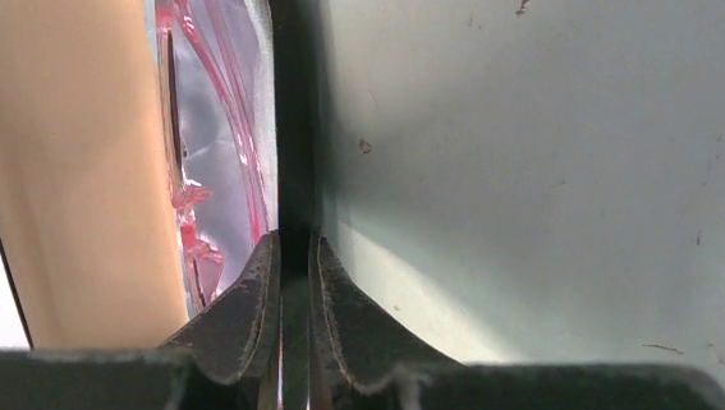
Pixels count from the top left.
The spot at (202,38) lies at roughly 138 mm from the camera.
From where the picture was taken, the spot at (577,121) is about 92 mm away.
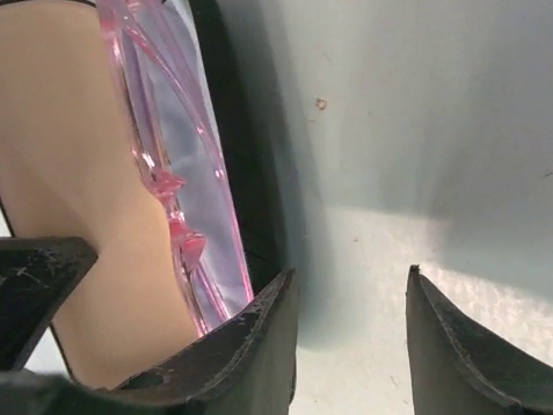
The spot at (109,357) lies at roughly 208 mm from the camera.
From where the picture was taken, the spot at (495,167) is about 127 mm away.
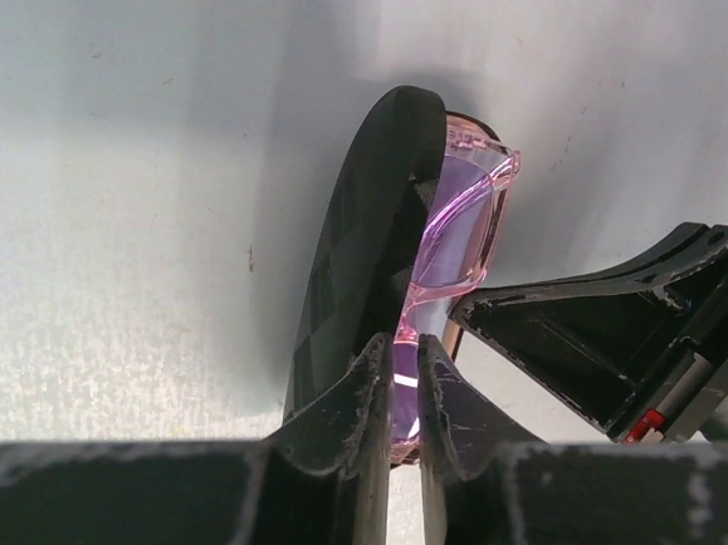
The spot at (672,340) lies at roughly 209 mm from the camera.
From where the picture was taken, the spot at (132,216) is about 182 mm away.
